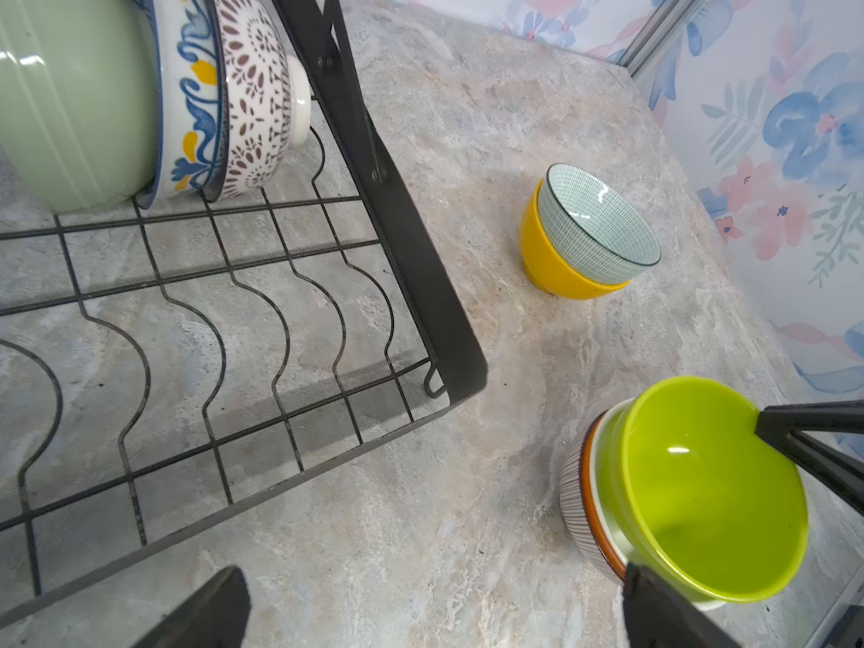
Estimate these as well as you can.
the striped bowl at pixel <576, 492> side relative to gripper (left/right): Right
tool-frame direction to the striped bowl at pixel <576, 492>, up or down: Down
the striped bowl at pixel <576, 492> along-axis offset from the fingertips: 11 centimetres
